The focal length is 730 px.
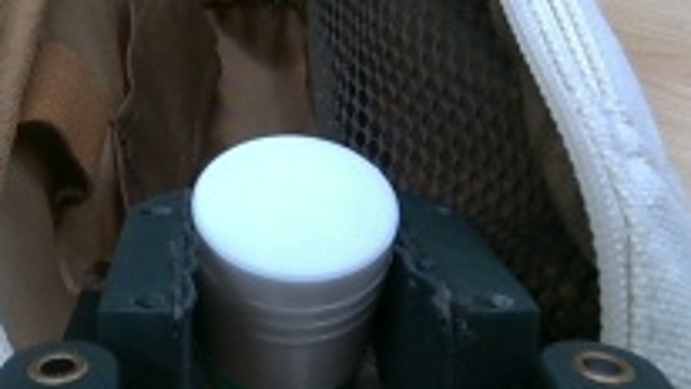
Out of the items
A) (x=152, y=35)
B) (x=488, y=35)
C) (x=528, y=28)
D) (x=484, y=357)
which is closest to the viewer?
(x=484, y=357)

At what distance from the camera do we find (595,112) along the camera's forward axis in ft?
0.291

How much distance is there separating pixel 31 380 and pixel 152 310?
0.53 inches

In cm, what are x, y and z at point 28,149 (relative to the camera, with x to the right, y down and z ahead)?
(-4.9, -0.7, 10.6)

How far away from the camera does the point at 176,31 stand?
0.658 ft

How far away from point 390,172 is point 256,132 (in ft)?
0.289

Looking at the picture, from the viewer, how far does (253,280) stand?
8.3cm

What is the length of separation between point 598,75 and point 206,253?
51mm

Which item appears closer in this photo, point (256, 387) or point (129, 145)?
point (256, 387)

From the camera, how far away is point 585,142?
8.8 centimetres

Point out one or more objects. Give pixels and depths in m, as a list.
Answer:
- glue stick [290,293]: 0.083 m

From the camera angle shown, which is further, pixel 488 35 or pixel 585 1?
pixel 488 35

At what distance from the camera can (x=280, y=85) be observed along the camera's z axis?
0.790 feet

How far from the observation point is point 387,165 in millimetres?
153

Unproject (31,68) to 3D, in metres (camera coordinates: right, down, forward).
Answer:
(-0.051, -0.020, 0.112)

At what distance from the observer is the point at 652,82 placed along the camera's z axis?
0.822 feet

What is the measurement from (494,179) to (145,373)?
0.204 feet

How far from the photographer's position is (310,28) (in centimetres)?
19.0
